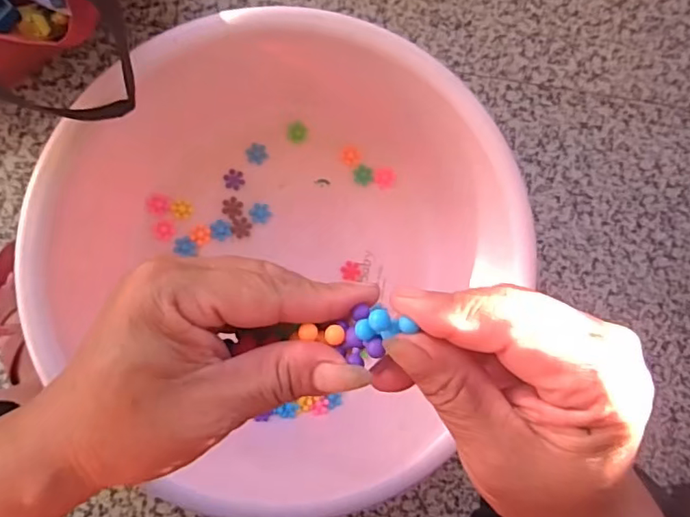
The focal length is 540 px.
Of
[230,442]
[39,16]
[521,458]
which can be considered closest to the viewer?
[521,458]

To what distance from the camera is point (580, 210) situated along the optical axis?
2.402ft

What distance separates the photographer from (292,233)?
701mm

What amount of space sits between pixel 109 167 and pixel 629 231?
2.202 ft

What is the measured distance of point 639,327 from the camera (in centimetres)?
76.2

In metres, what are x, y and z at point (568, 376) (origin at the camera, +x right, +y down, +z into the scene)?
(0.069, 0.036, 0.166)

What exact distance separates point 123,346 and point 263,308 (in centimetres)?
4.7

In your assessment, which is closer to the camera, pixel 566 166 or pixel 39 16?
pixel 39 16

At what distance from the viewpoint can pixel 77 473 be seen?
0.601 ft

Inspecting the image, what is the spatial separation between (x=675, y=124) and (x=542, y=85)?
206mm

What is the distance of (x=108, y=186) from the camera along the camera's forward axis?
568 mm

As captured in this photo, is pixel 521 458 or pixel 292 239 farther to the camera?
pixel 292 239

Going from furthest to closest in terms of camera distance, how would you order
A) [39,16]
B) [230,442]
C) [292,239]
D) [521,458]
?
[292,239]
[230,442]
[39,16]
[521,458]

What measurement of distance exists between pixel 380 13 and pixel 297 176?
23.7 centimetres

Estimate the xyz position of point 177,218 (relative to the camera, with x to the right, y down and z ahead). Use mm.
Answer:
(-204, -49, 654)

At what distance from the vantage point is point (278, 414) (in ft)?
2.234

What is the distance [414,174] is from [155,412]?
0.529 metres

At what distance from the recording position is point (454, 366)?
0.594 ft

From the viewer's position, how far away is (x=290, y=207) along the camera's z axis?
2.276 ft

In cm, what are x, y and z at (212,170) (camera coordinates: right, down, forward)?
(-16.2, -10.8, 65.8)

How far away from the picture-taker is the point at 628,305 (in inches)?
29.77

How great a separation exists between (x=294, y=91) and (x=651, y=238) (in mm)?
533

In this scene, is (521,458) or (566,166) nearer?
(521,458)
